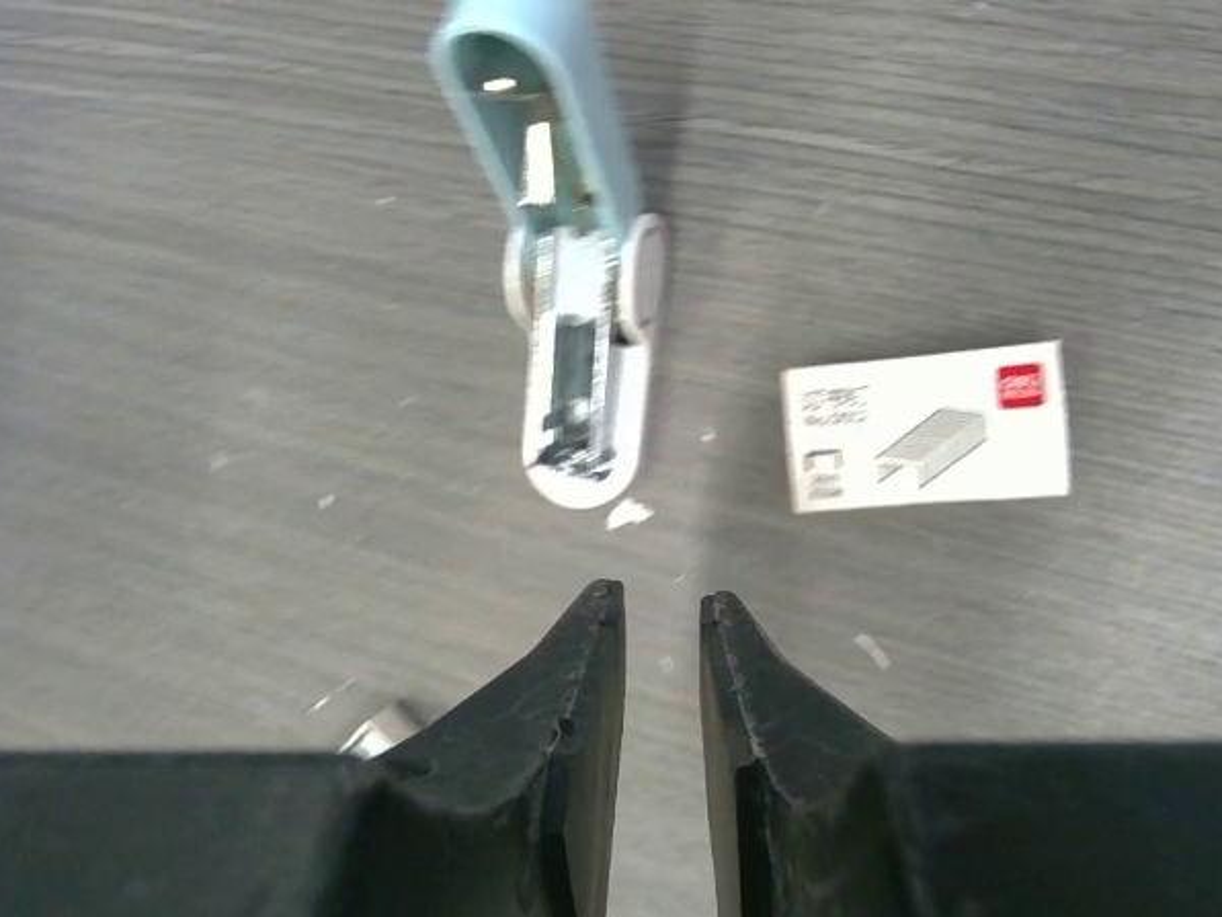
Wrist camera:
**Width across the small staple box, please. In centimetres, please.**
~2.8 centimeters.

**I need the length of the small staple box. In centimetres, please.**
~5.3 centimeters.

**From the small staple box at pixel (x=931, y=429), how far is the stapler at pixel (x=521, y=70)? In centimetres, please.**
~9.9 centimeters.

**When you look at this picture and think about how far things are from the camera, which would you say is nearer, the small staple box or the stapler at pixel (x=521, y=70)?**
The stapler.

